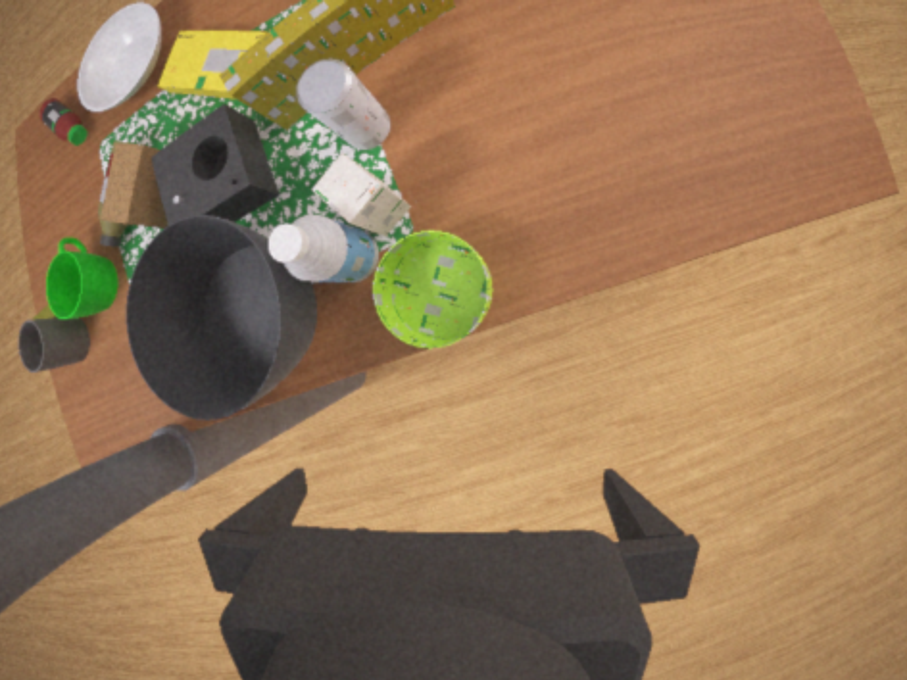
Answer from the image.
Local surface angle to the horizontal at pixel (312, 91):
1 deg
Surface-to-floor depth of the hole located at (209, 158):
4.7 centimeters
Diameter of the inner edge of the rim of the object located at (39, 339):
6.7 centimeters
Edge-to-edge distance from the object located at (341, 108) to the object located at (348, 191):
3.6 centimeters
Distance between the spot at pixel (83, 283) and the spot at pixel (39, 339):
16.4 centimeters
